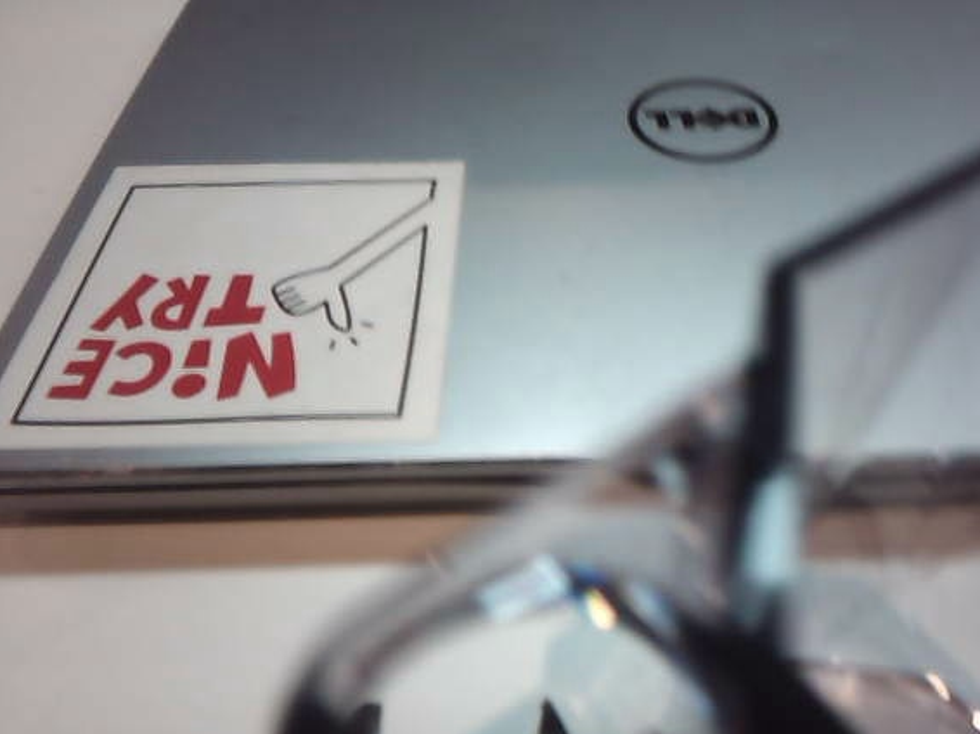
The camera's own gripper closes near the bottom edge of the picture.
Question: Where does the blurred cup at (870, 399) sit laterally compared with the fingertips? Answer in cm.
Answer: Best guess: 7.4 centimetres to the right.

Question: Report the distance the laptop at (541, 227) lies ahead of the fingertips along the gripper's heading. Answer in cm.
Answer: Approx. 12.2 centimetres.

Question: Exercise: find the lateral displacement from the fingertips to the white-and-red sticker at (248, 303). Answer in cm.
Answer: Close to 5.5 centimetres to the left.

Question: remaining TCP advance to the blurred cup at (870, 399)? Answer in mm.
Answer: Roughly 73 millimetres ahead of the tips.

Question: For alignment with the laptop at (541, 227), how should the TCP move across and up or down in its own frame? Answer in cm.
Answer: Move 0.9 centimetres to the right and 2.8 centimetres up.

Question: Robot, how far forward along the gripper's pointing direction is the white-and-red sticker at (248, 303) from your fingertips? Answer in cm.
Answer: 9.8 centimetres or so.

